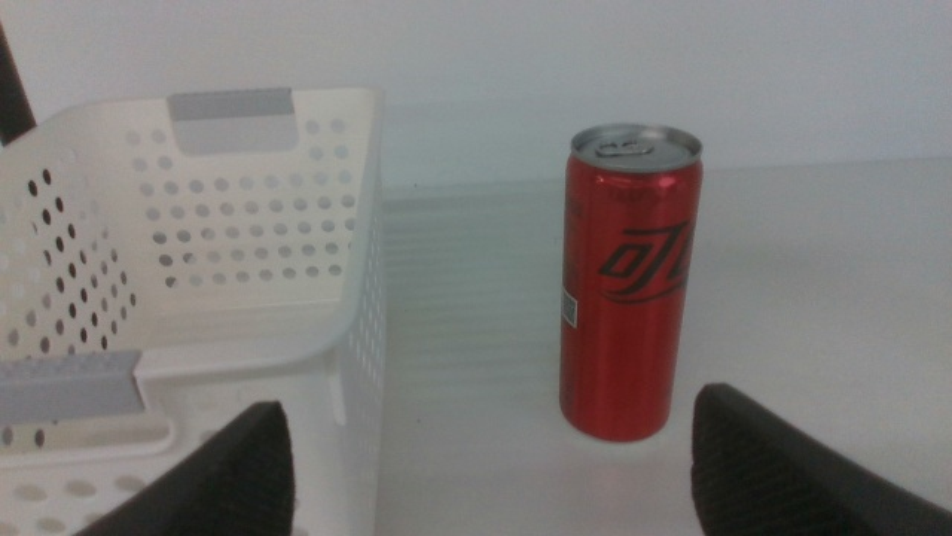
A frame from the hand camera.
Q: How long does the red can at (632, 173) measure from end to end, in metres?
A: 0.153 m
Q: To grasp the red can at (632, 173), what opening width is needed, in metres?
A: 0.052 m
